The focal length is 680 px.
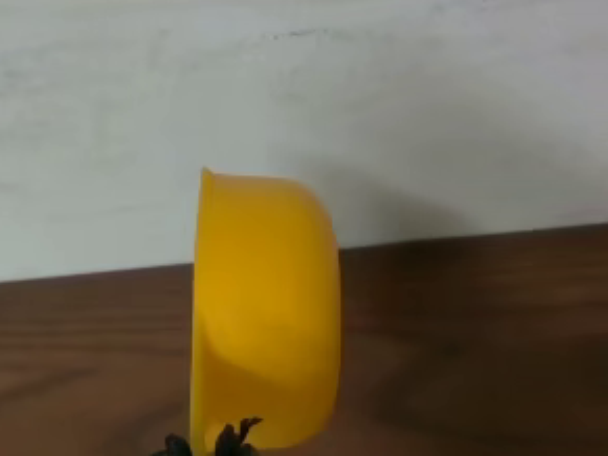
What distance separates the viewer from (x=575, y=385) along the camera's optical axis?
12.72 inches

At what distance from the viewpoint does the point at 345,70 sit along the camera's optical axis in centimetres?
29.5

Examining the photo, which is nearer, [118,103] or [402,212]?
[118,103]

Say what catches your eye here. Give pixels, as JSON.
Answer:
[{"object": "yellow scoop", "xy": [266, 333]}]

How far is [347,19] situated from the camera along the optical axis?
0.28 m

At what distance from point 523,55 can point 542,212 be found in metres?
0.10

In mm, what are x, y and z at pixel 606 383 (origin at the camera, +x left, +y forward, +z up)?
(-133, 323, -70)

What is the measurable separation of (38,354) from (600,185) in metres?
0.30

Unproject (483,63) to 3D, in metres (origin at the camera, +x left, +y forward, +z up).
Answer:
(-0.072, 0.299, 0.067)

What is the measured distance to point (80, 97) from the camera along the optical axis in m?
0.29

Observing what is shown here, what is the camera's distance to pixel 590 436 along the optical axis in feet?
1.01

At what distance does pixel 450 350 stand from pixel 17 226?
23.6 centimetres

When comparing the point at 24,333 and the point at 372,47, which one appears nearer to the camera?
the point at 372,47

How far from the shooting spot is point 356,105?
1.020ft

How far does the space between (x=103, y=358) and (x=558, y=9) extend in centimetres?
26.6

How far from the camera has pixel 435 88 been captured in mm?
307

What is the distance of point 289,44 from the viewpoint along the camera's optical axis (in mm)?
284
